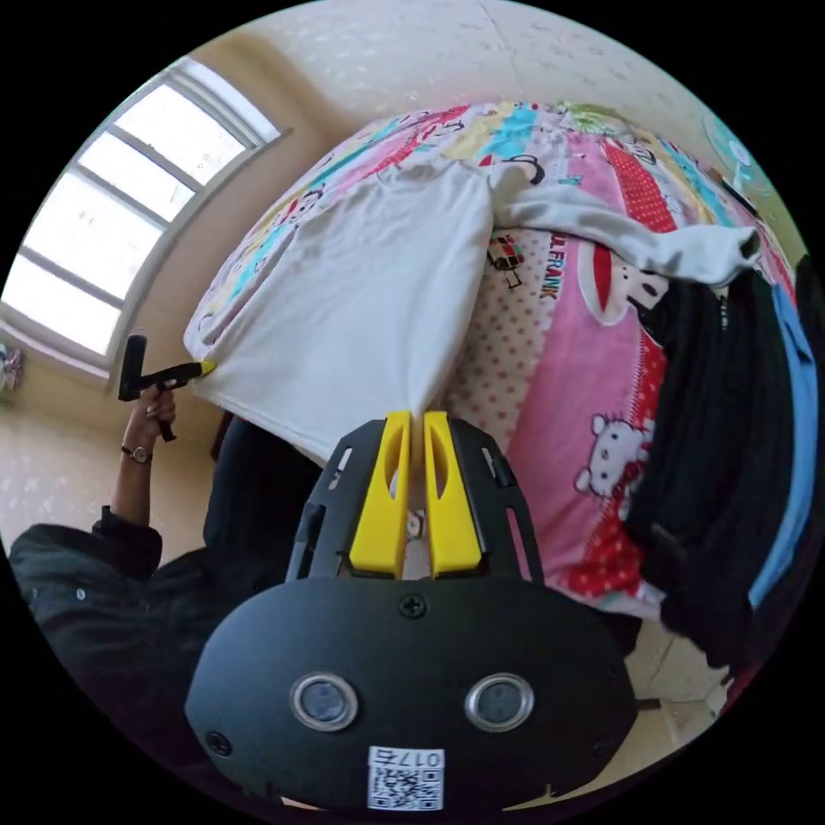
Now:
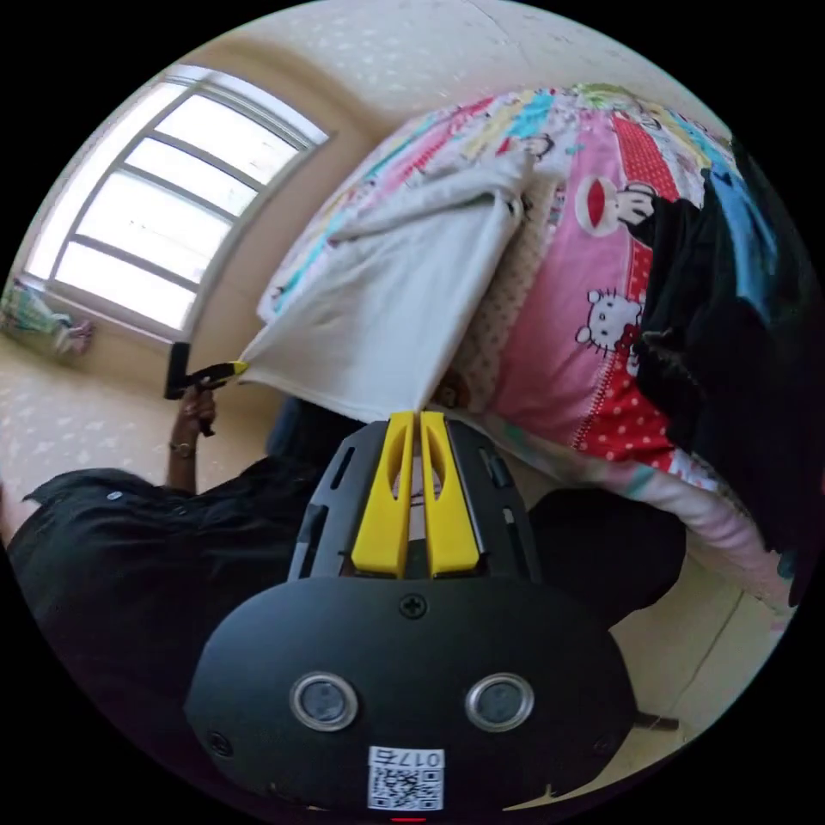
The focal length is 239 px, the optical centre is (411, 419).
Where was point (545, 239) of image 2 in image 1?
[541, 319]
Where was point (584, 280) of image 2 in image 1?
[590, 398]
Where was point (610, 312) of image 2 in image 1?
[614, 447]
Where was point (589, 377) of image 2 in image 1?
[581, 528]
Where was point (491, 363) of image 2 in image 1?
hidden
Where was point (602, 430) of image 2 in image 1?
[585, 572]
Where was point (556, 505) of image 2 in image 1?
hidden
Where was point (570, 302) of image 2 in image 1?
[572, 431]
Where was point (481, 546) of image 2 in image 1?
on the gripper
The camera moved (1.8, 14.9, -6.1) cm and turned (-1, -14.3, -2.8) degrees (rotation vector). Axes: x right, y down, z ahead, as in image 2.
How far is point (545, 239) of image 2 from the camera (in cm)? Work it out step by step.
Same point in image 1: (541, 319)
Lens distortion: too large to triangulate
Depth ~ 25.6 cm
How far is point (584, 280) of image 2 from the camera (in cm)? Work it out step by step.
Same point in image 1: (590, 398)
Lens distortion: too large to triangulate
Depth ~ 21.0 cm
